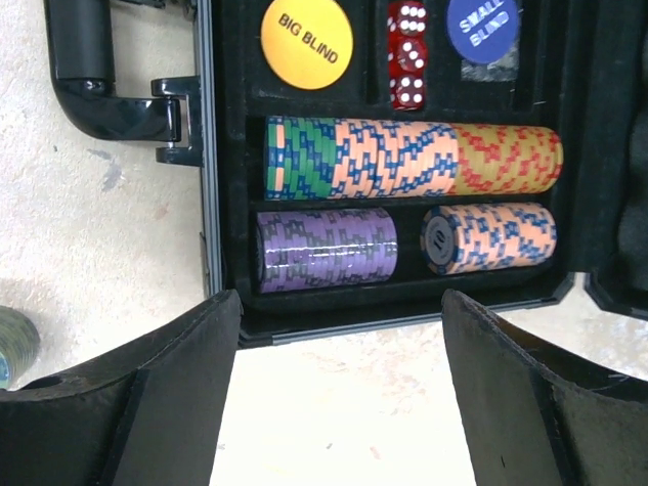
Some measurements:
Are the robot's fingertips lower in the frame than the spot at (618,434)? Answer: no
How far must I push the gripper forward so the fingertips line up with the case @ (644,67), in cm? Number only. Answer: 15.8
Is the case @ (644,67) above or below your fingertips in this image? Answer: above
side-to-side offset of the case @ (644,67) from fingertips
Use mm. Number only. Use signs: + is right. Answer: +170
